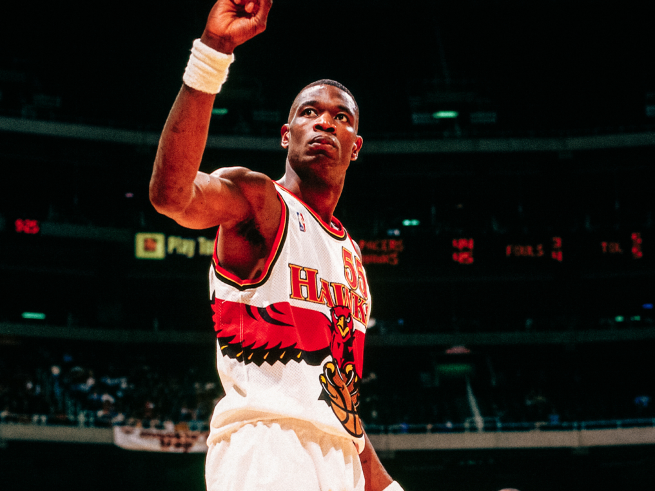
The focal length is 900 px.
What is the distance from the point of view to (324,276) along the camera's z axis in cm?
307

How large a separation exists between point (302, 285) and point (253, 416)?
45cm

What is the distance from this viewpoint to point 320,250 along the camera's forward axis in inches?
123

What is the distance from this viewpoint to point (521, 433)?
78.3 ft

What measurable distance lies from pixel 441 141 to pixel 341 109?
25.3 m

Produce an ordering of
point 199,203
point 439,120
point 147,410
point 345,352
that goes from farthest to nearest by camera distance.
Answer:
point 439,120, point 147,410, point 345,352, point 199,203

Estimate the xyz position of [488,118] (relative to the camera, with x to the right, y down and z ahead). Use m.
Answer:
(5.27, -4.17, 29.69)

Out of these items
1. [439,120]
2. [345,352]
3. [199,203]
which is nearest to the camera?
[199,203]

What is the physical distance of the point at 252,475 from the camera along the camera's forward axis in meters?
2.77

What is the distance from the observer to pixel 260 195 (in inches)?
113

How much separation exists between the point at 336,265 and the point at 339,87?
65cm

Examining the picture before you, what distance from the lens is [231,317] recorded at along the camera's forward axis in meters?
2.90

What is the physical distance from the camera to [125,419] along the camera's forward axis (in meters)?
23.1

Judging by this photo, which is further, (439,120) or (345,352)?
(439,120)

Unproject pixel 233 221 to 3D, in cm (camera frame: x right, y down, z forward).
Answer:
(-29, -7, 284)

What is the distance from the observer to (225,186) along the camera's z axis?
9.00ft

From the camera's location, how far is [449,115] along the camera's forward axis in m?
29.5

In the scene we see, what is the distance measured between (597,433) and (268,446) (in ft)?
75.3

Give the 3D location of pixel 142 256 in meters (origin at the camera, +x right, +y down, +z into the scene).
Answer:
(-5.36, 0.31, 26.14)

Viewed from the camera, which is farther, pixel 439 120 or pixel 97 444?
pixel 439 120

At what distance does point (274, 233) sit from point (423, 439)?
2162 cm

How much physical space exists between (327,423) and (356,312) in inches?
19.8

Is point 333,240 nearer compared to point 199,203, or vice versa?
point 199,203
